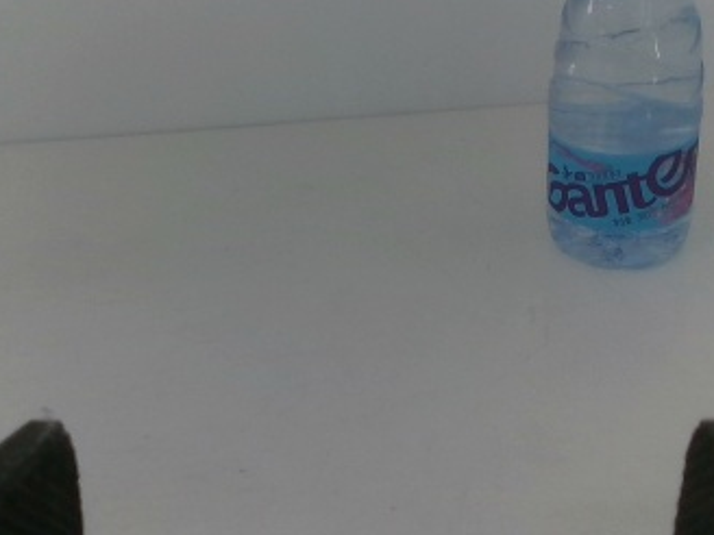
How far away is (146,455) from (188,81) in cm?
31.1

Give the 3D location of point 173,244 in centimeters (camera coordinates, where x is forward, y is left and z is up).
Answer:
(51.0, 9.6, 1.2)

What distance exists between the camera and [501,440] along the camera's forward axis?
14.58 inches

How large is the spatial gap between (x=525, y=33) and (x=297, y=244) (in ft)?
0.689

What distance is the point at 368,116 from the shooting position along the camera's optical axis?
632 mm

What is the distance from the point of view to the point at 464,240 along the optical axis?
0.495 m

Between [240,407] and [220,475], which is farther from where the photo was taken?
[240,407]

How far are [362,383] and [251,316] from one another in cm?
7.3

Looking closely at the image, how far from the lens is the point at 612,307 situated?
0.437m

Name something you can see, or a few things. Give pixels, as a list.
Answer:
- water bottle (630,81)

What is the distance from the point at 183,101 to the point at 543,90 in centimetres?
22.9

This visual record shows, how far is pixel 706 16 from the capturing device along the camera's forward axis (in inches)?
23.23

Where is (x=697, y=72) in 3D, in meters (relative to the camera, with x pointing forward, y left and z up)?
(0.418, -0.143, 0.082)

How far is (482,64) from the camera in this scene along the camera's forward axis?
0.610 metres

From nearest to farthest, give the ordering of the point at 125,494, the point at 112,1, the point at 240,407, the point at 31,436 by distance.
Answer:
the point at 31,436, the point at 125,494, the point at 240,407, the point at 112,1

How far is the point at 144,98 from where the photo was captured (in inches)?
24.74

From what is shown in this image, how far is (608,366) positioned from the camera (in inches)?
15.84

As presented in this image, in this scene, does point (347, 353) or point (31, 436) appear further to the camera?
point (347, 353)
